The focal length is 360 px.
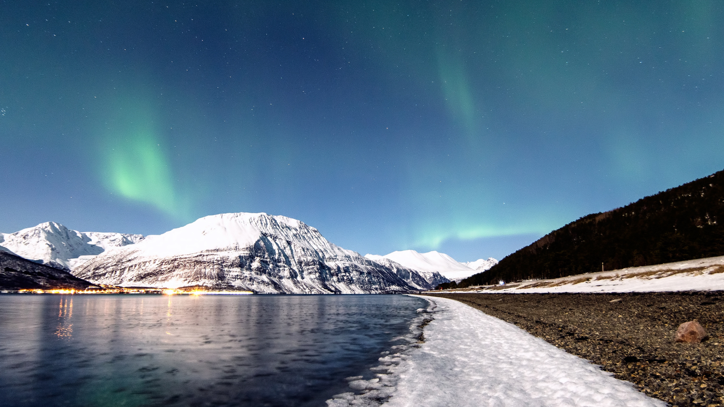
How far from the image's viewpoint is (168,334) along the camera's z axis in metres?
31.3

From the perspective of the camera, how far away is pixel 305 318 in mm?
49427

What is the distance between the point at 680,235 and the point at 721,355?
73.4m

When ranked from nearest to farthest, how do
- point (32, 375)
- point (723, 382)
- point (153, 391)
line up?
point (723, 382) < point (153, 391) < point (32, 375)

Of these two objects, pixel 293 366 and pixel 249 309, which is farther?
pixel 249 309

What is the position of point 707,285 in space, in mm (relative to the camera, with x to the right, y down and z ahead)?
(26573, 6342, 25985)

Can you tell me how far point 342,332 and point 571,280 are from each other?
212 ft

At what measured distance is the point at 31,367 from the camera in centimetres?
1796

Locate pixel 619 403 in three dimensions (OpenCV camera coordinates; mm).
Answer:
(6440, 5017, 8658)

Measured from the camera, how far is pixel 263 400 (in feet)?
38.0

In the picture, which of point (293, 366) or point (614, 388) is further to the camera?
point (293, 366)

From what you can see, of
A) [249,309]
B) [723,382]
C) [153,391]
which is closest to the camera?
[723,382]

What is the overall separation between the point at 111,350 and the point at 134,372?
8.22 meters

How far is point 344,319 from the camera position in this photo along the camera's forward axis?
44.7 m

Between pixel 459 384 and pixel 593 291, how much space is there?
4256cm

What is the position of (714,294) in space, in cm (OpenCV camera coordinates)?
(2273, 596, 2181)

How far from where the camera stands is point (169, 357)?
19.9 meters

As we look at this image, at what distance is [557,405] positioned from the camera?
922cm

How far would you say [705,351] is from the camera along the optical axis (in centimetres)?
1189

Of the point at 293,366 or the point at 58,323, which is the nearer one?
the point at 293,366

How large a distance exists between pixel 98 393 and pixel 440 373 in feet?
39.2

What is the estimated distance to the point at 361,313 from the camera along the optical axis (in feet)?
189

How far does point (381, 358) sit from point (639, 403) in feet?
36.5
